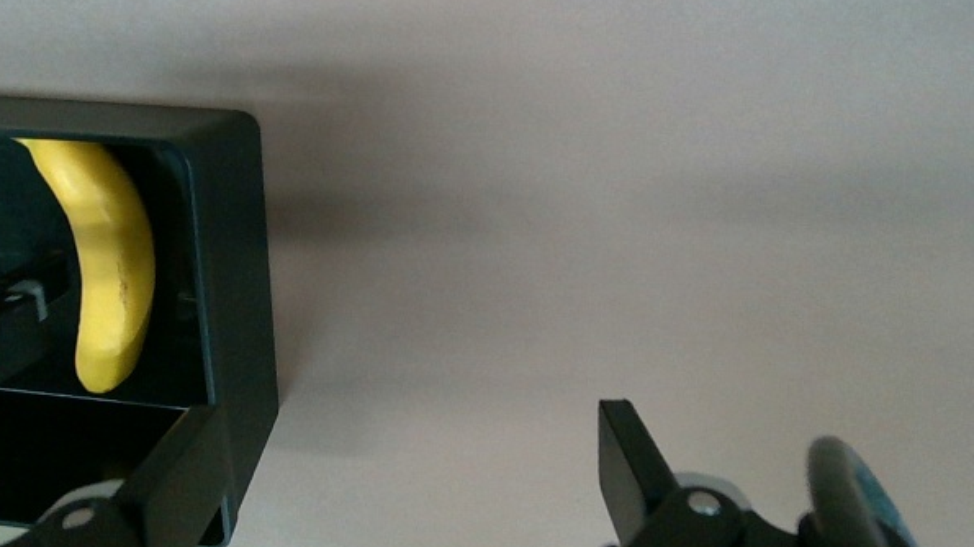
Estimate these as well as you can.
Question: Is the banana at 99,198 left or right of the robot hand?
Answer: Left

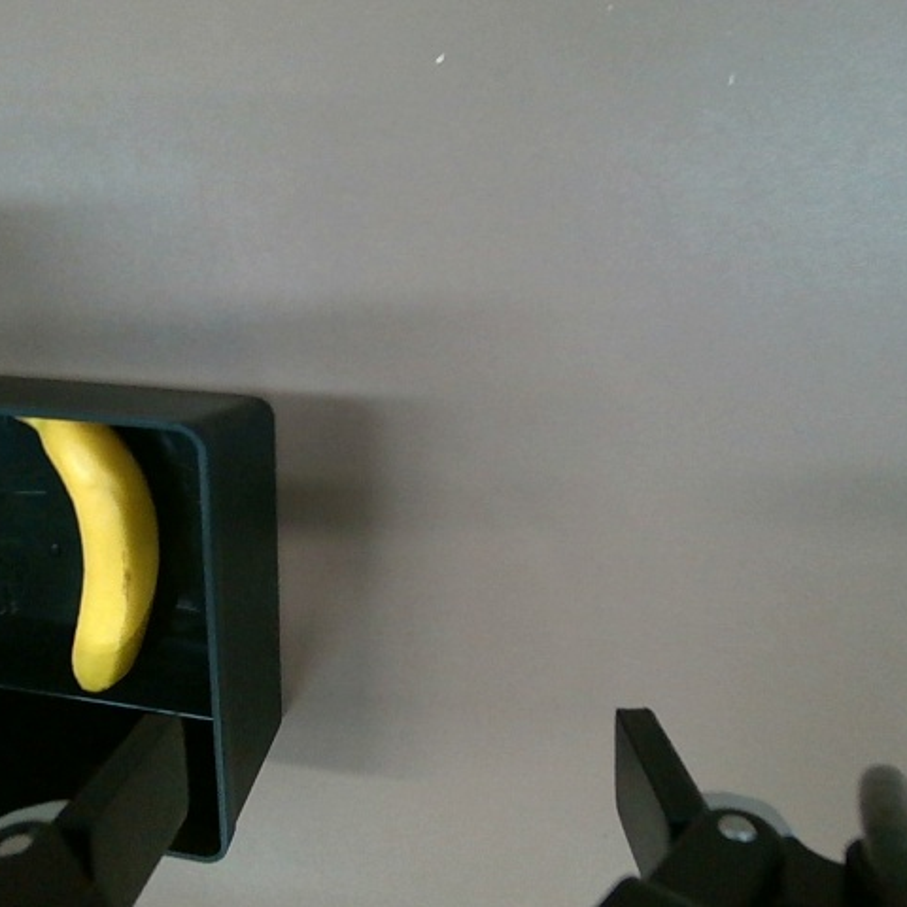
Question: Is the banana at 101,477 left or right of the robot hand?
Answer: Left

